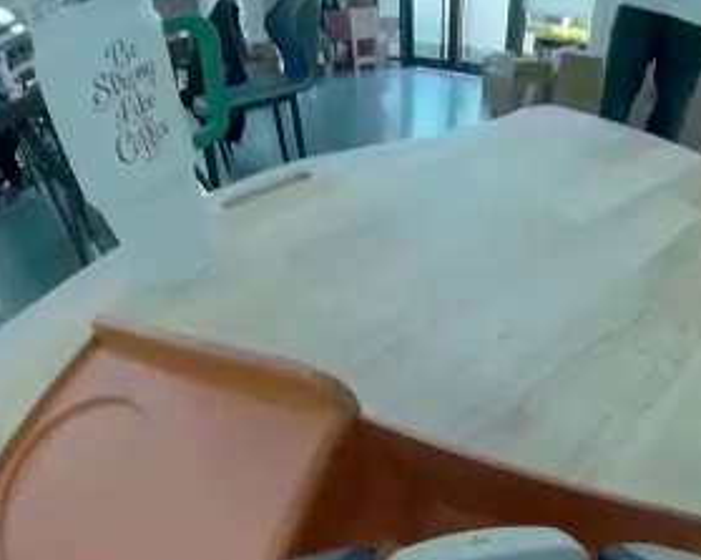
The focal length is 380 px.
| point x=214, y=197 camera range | 0.5m |
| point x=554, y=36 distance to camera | 2.5m |
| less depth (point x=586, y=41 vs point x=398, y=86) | point x=586, y=41 |
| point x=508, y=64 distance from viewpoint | 2.3m |
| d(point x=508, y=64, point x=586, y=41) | 0.7m |
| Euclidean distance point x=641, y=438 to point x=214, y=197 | 0.5m |
